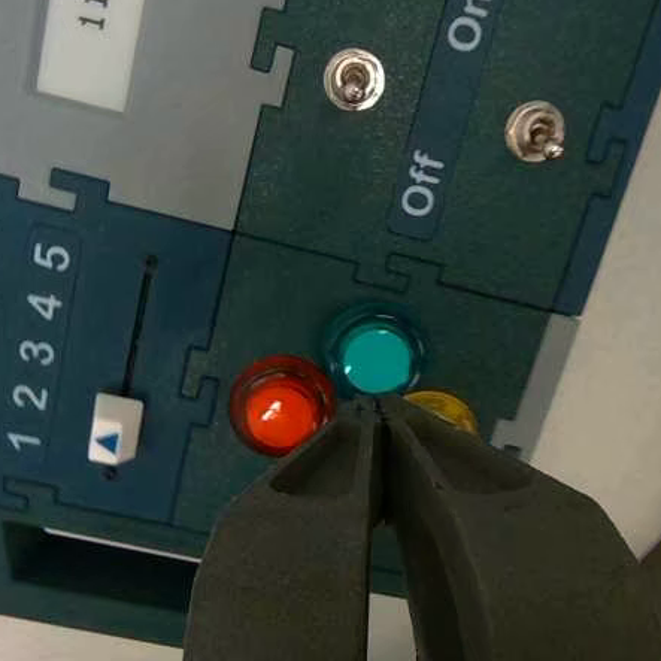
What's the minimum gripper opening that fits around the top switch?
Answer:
1.7 centimeters
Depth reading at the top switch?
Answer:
18.3 centimeters
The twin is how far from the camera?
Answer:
18.7 centimeters
